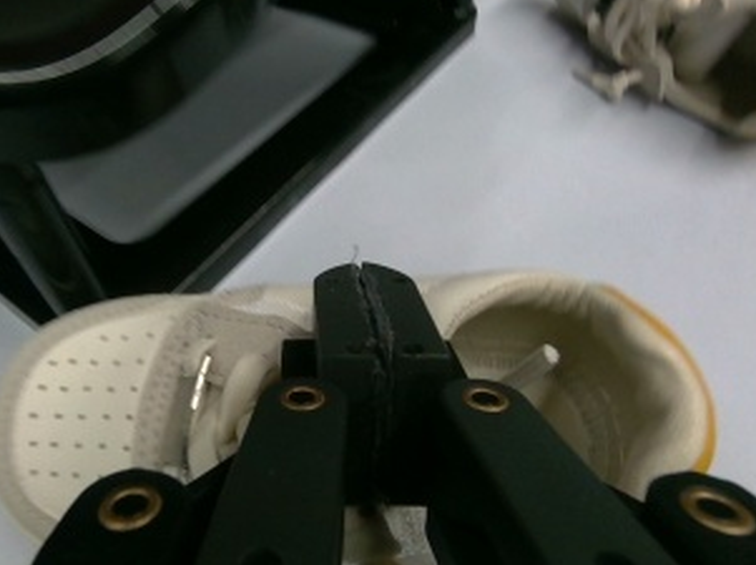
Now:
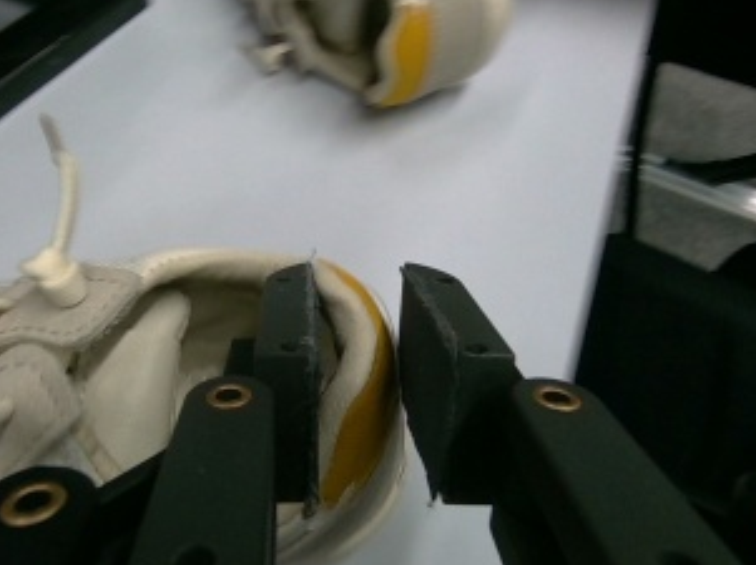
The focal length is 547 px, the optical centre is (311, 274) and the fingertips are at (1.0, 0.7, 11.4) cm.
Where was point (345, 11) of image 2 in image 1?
[716, 41]
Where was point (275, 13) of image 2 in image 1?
[633, 41]
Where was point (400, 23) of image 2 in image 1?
out of view
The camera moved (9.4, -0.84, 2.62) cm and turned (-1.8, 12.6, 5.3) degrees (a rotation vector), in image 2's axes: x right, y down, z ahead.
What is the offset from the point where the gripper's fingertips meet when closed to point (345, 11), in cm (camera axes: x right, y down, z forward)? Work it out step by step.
Same point in image 1: (716, 41)
Lens distortion: small
Without the rotation = (716, 41) rotated by (1.8, -12.6, -5.3) degrees = (537, 22)
Shift in x = 537 − 345 = 192 px
Pixels from centre = 537 − 311 = 226 px
Depth = (focal length × move right − pixels from centre × move ahead) ÷ shift = (547 × 9.4 − 226 × 2.62) ÷ 192 = (5141.8 − 592.12) ÷ 192 = 4549.68 ÷ 192 = 23.7 cm
Right of the camera = (x − centre x) × depth ÷ focal length = (345 − 311) × 23.7 ÷ 547 = 1.5 cm
Down from the camera = (y − centre y) × depth ÷ focal length = (11 − 274) × 23.7 ÷ 547 = -11.4 cm
Offset = (right, down, depth) − fingertips = (1.5, -11.4, 23.7) − (1.0, 0.7, 11.4) = (0.5, -12.1, 12.3) cm
Would the fingertips close on that exact spot? no
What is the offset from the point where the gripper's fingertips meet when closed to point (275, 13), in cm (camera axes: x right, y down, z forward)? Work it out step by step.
Same point in image 1: (633, 41)
Lens distortion: small
Without the rotation = (633, 41) rotated by (1.8, -12.6, -5.3) degrees = (470, 22)
Shift in x = 470 − 275 = 195 px
Pixels from centre = 470 − 311 = 159 px
Depth = (focal length × move right − pixels from centre × move ahead) ÷ shift = (547 × 9.4 − 159 × 2.62) ÷ 195 = (5141.8 − 416.58) ÷ 195 = 4725.22 ÷ 195 = 24.2 cm
Right of the camera = (x − centre x) × depth ÷ focal length = (275 − 311) × 24.2 ÷ 547 = -1.6 cm
Down from the camera = (y − centre y) × depth ÷ focal length = (13 − 274) × 24.2 ÷ 547 = -11.5 cm
Offset = (right, down, depth) − fingertips = (-1.6, -11.5, 24.2) − (1.0, 0.7, 11.4) = (-2.6, -12.2, 12.8) cm
Would the fingertips close on that exact spot? no
